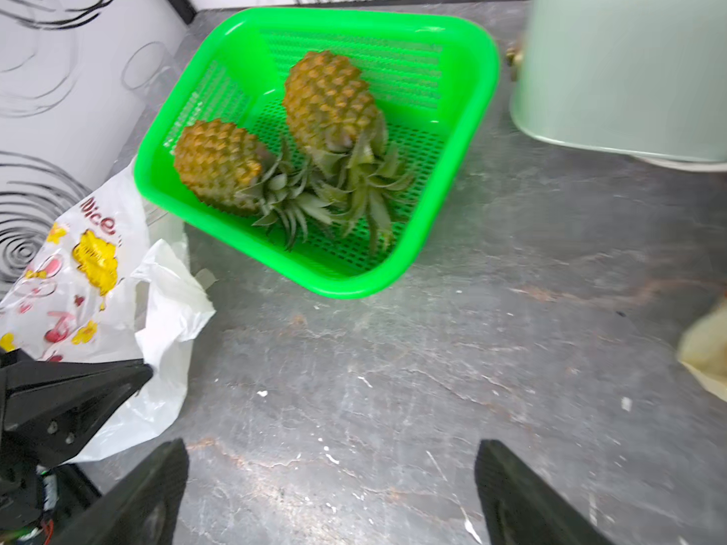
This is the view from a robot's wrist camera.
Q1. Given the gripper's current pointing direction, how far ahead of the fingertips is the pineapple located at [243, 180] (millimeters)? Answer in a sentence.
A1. The approach depth from the fingertips to the pineapple located at [243, 180] is about 299 mm.

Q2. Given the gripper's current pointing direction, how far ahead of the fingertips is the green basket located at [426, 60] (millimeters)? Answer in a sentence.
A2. The approach depth from the fingertips to the green basket located at [426, 60] is about 329 mm.

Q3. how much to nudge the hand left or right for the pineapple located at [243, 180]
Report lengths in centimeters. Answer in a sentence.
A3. The lateral move that lines the hand up with the pineapple located at [243, 180] is 9.9 cm to the left.

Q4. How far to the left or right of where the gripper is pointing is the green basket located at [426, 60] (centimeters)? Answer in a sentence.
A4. The lateral move that lines the hand up with the green basket located at [426, 60] is 9.3 cm to the right.

